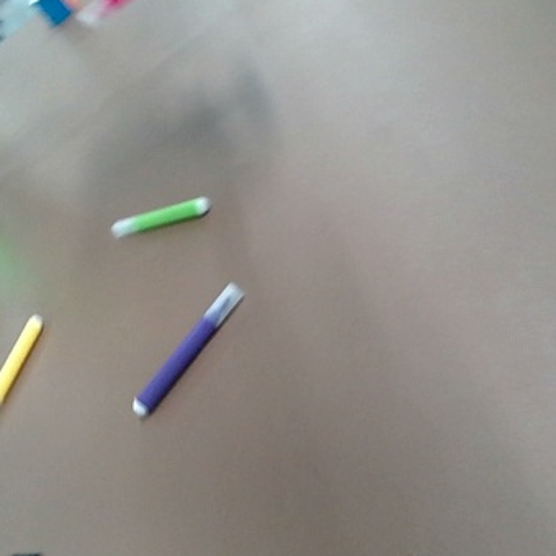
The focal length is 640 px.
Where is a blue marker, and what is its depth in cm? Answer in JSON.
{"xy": [215, 316], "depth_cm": 53.4}
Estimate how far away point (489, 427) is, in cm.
36.1
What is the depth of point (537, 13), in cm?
52.6
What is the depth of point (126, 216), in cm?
73.0
